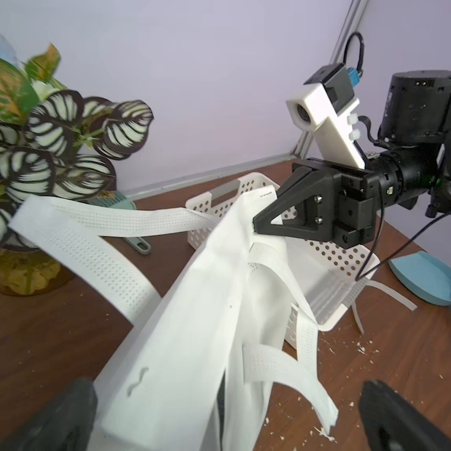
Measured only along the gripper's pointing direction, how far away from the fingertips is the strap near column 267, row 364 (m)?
0.057 m.
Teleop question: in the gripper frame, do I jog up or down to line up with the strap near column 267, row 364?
Down.
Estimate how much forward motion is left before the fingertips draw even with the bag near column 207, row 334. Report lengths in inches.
1.6 in.
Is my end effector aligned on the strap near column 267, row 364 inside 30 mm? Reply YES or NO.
NO.
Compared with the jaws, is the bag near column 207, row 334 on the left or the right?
Left.
